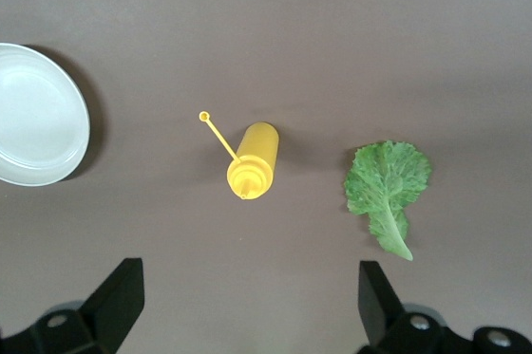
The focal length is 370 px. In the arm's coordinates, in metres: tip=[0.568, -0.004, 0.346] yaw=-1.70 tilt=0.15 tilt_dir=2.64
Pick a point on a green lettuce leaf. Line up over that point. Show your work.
Green lettuce leaf: at (387, 177)
Spot straight below the gripper: (281, 115)
Offset right in the picture ~ 0.141 m
Offset up in the picture ~ -0.081 m
Picture right, in the arm's axes = (cos(yaw), sin(yaw)) = (cos(-1.70), sin(-1.70)) = (-0.129, -0.992)
Picture up, in the arm's axes = (-sin(yaw), cos(yaw)) = (0.992, -0.129)
Move = offset right * picture right + offset up * picture up = 0.141 * (-0.129, -0.992) + (-0.081) * (0.992, -0.129) = (-0.099, -0.129) m
Goal = tip + move = (0.568, -0.004) + (-0.099, -0.129) = (0.469, -0.133) m
Length of the move = sqrt((-0.099)**2 + (-0.129)**2) = 0.163 m
Lined up before moving (within 0.02 m)? 0.163 >= 0.02, so no
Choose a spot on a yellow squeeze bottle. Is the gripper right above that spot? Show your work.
Yellow squeeze bottle: at (250, 176)
Spot straight below the gripper: (281, 115)
Offset right in the picture ~ -0.025 m
Offset up in the picture ~ -0.030 m
Picture right, in the arm's axes = (cos(yaw), sin(yaw)) = (cos(-1.70), sin(-1.70)) = (-0.129, -0.992)
Picture up, in the arm's axes = (-sin(yaw), cos(yaw)) = (0.992, -0.129)
Move = offset right * picture right + offset up * picture up = -0.025 * (-0.129, -0.992) + (-0.030) * (0.992, -0.129) = (-0.027, 0.029) m
Goal = tip + move = (0.568, -0.004) + (-0.027, 0.029) = (0.541, 0.025) m
Length of the move = sqrt((-0.027)**2 + 0.029**2) = 0.040 m
Lined up (within 0.02 m)? 0.040 >= 0.02, so no
